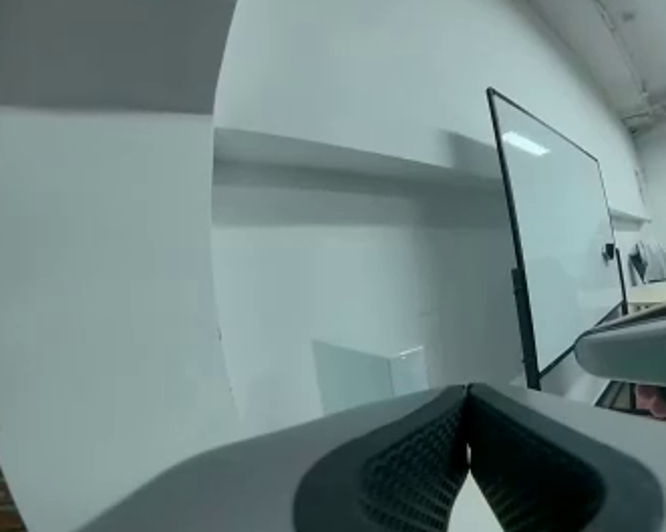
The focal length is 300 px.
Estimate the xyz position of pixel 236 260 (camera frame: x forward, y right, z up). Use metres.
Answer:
(0.714, -0.214, 0.010)

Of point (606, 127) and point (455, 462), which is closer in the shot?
point (455, 462)

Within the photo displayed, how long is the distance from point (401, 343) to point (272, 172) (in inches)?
22.79

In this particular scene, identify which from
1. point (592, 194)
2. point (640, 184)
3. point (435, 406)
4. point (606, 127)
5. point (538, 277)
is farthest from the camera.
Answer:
point (640, 184)

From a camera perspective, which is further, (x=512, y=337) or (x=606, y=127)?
(x=606, y=127)

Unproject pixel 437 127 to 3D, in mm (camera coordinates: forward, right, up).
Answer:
(819, 290, 418)

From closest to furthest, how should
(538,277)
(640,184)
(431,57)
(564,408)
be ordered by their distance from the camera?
(564,408) < (538,277) < (431,57) < (640,184)

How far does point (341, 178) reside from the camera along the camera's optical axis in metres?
0.843

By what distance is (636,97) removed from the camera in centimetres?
209.4

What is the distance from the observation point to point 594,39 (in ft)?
5.125

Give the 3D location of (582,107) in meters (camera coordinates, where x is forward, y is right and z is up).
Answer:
(1.659, 1.891, 1.308)

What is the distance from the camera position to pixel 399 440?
7.6 centimetres

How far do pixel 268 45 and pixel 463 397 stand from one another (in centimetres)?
76.5

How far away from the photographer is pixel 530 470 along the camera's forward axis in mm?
63

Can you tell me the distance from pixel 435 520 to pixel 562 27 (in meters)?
3.098

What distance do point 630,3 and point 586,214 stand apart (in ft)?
7.868

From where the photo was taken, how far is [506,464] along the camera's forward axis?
2.92 inches

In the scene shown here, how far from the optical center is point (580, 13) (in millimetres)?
1370

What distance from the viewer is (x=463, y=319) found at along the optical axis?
0.987 m

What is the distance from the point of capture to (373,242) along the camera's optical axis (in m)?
0.867

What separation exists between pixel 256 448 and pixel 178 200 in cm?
50.4

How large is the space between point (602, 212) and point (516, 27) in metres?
1.253

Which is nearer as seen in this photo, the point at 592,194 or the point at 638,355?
the point at 638,355
